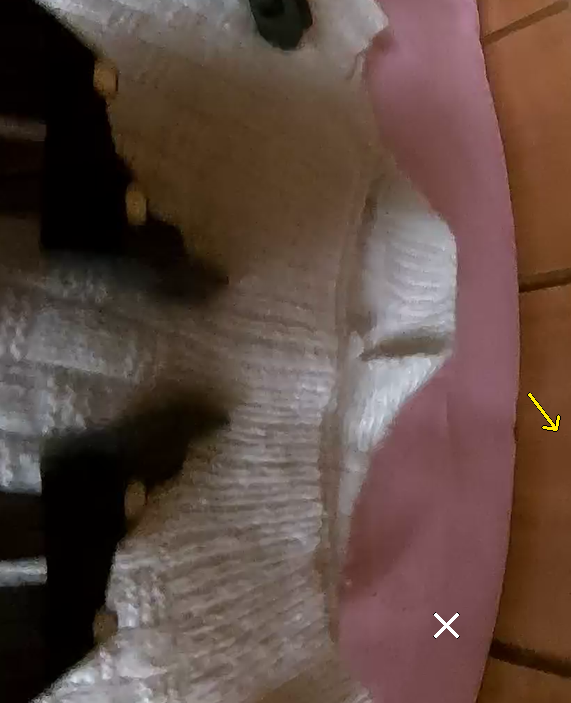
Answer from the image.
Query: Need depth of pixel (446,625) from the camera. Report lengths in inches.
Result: 10.7 inches.
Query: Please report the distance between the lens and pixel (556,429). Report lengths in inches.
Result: 14.0 inches.
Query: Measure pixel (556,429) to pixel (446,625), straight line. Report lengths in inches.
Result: 8.4 inches.
